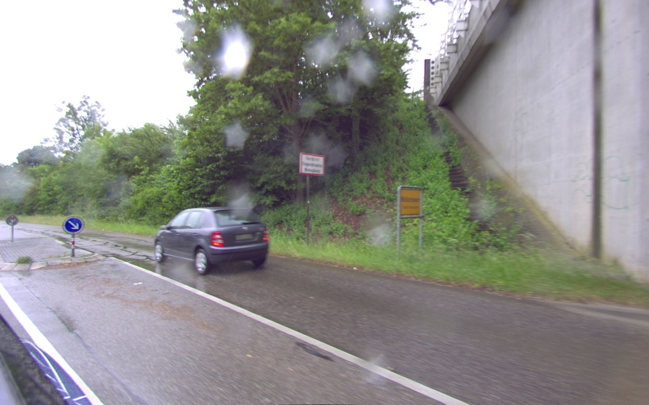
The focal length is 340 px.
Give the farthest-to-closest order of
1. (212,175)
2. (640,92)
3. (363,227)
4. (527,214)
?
(212,175)
(363,227)
(527,214)
(640,92)

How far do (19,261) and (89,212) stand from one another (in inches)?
797

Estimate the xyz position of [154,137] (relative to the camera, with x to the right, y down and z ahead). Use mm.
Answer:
(-13379, -5033, 27420)

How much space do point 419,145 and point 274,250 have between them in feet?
37.9

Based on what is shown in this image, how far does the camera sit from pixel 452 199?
10.4m

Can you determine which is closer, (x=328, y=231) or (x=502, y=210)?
(x=502, y=210)

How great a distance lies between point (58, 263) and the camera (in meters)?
8.86

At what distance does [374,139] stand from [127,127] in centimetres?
1973

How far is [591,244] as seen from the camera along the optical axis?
278 inches

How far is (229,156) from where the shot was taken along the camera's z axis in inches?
603

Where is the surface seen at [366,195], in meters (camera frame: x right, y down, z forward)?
(1.96, -0.25, 14.06)

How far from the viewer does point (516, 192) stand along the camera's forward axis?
34.9ft

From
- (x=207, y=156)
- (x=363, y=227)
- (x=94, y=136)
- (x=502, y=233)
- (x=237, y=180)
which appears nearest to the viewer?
(x=502, y=233)

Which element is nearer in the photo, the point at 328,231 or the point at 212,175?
the point at 328,231

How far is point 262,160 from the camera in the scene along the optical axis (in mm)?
15878

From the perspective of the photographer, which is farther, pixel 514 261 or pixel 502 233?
pixel 502 233

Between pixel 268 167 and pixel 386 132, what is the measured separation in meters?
8.38

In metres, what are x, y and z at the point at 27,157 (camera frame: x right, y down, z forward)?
(-54.02, -7.97, 62.37)

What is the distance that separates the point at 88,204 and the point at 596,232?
119ft

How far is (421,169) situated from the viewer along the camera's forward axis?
13.2 meters

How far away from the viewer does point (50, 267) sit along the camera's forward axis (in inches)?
341

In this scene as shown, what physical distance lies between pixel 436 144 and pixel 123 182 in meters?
22.4

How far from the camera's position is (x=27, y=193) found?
1772 inches
